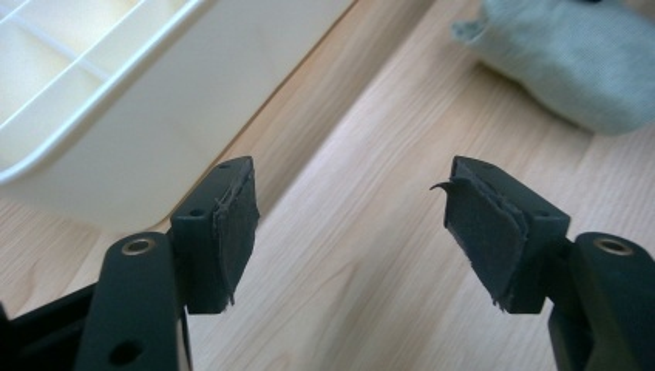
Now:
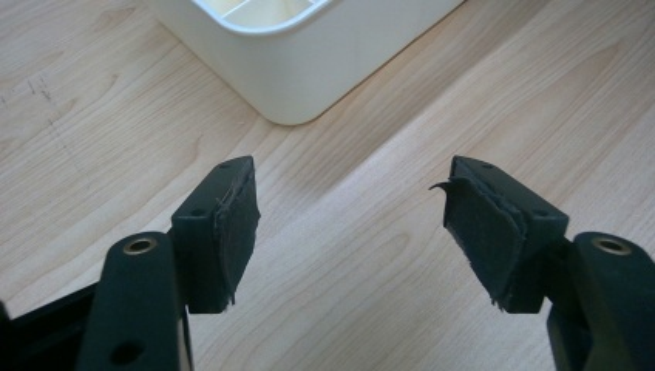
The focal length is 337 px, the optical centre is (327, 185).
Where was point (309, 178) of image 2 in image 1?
hidden
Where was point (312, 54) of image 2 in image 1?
[106, 171]
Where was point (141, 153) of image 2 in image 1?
out of view
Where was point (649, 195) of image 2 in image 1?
hidden
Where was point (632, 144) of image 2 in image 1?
[534, 181]
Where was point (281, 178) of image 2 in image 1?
hidden
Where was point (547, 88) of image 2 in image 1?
[435, 123]
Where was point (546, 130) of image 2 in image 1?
[438, 180]
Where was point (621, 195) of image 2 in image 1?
hidden
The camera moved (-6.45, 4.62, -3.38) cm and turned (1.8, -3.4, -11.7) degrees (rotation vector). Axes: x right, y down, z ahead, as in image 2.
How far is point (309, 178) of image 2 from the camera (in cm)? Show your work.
Match in image 1: hidden, so can't triangulate
Depth ≈ 19.2 cm
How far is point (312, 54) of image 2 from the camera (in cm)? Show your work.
Match in image 1: (106, 171)
Lens distortion: small
Without the rotation = (106, 171) rotated by (-1.8, 3.4, 11.7) degrees = (140, 141)
Parallax in x = 140 − 312 = -172 px
Pixels from centre = 140 − 327 = -187 px
Depth = (focal length × move right − pixels from centre × move ahead) / parallax = (337 × (-6.45) − (-187) × (-3.38)) / (-172) = (-2173.65 − 632.06) / (-172) = -2805.71 / (-172) = 16.3 cm
